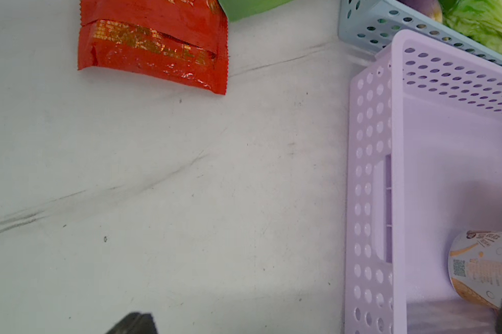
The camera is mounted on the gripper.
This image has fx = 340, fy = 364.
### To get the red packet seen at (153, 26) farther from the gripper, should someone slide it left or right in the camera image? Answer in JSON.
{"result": "left"}

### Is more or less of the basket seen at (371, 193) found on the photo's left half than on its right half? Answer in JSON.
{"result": "less"}

